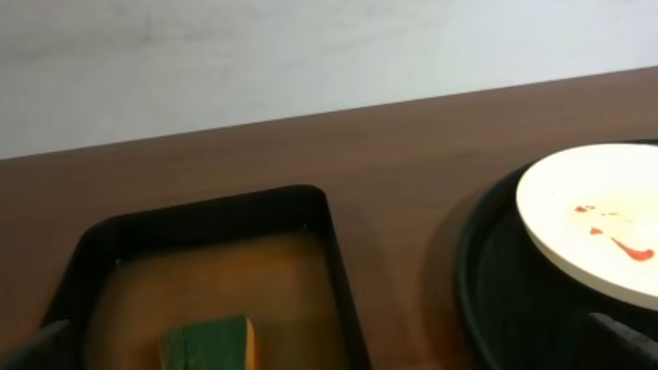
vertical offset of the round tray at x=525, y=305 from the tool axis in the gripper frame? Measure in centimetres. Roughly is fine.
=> The TCP, moving up or down in the gripper frame to center on the round tray at x=525, y=305, needs to go 15 cm down.
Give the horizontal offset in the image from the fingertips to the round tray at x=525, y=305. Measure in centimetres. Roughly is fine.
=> 12 cm to the right to line up with the round tray at x=525, y=305.
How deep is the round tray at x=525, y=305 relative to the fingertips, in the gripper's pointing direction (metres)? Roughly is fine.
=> Estimated 0.18 m.
